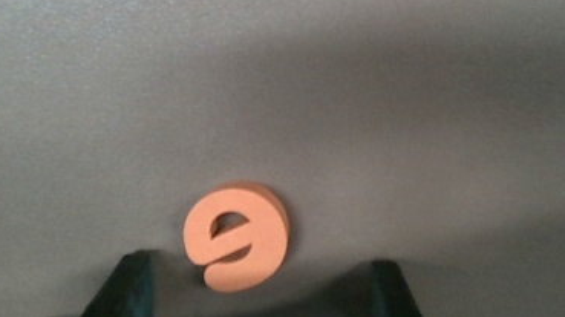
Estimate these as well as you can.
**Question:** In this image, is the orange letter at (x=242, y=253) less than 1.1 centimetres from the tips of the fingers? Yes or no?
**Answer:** no

